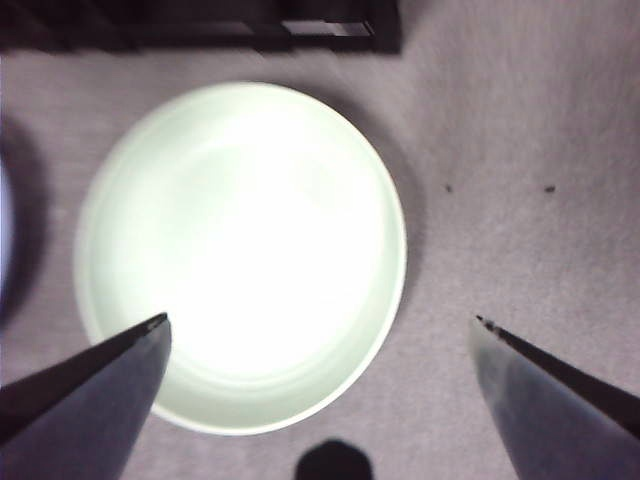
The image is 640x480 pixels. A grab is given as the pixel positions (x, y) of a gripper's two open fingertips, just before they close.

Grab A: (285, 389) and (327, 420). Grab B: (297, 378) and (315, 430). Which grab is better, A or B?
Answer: B

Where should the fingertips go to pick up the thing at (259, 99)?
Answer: [[370, 221], [421, 209]]

